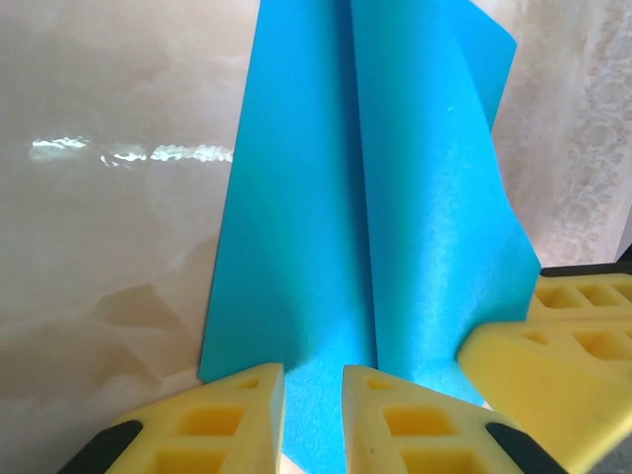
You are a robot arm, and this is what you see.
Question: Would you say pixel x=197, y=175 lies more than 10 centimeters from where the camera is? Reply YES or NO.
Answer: NO.

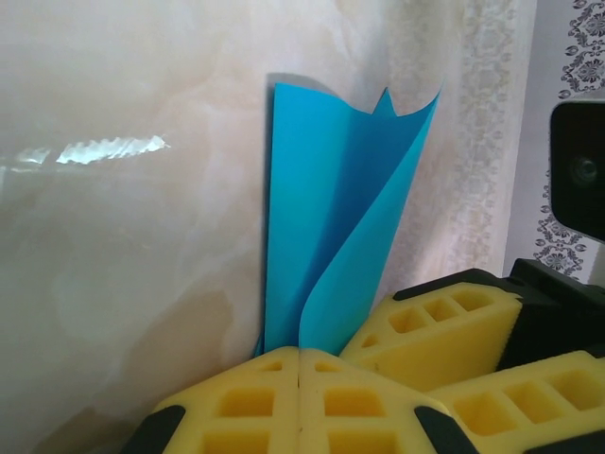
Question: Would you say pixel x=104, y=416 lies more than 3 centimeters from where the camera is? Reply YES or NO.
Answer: YES.

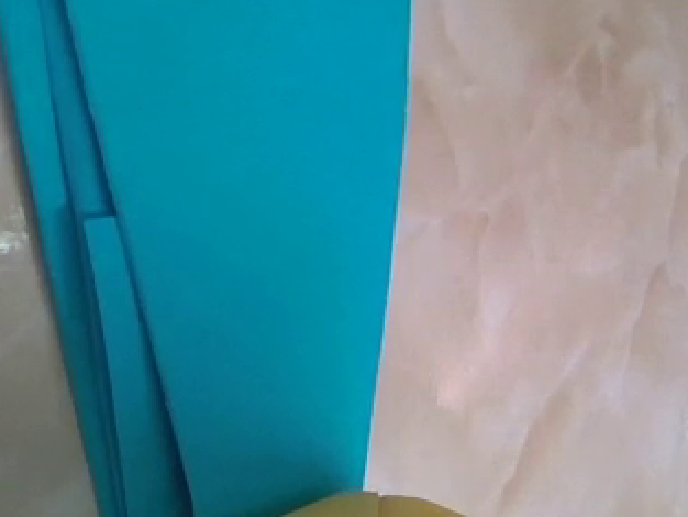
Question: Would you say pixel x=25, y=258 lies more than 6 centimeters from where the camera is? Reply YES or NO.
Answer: YES.

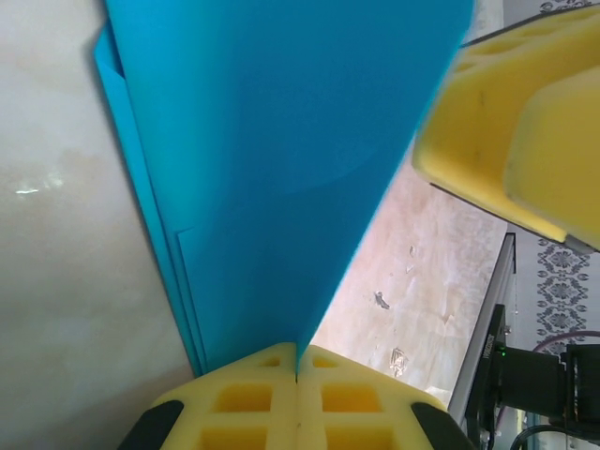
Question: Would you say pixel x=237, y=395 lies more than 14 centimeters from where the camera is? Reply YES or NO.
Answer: NO.

